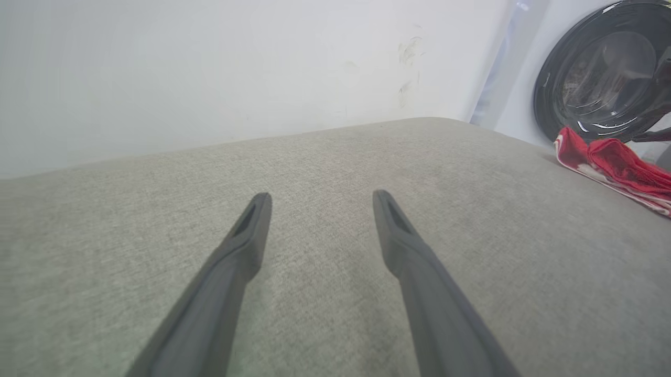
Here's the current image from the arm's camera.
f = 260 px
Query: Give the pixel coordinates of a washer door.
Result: (603,79)
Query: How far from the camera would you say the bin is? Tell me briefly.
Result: I can't spot any bin.
